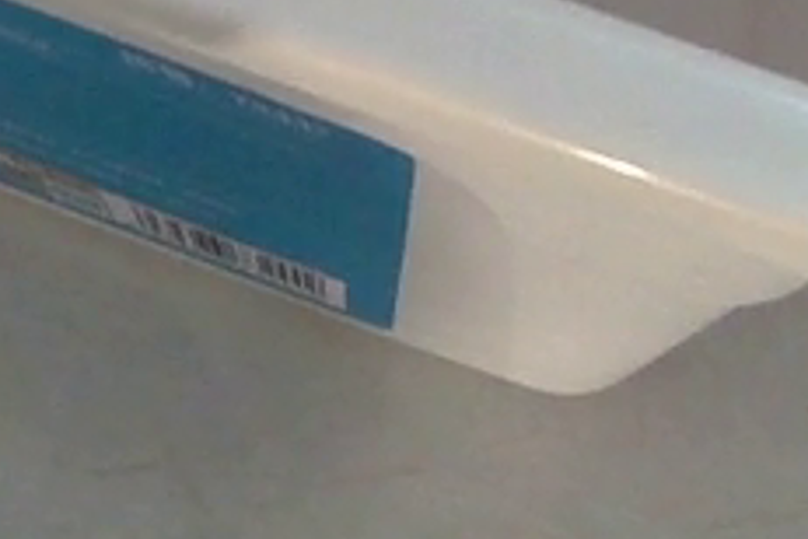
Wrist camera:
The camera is 0.272 m above the table.
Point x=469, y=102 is 0.170 m above the table.
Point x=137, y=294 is 0.000 m above the table.
